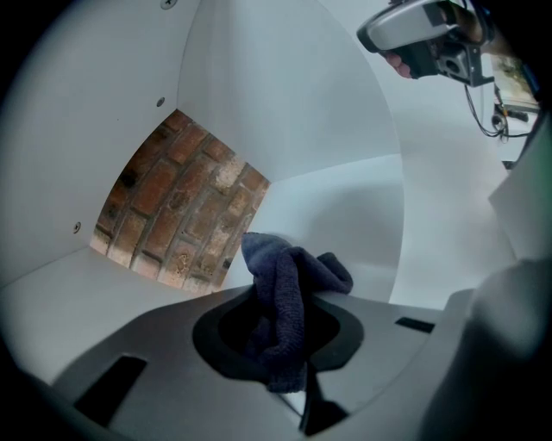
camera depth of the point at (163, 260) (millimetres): 212
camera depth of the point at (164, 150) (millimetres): 199
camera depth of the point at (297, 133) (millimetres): 137
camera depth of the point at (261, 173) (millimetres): 252
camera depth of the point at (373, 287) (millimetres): 71
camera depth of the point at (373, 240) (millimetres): 86
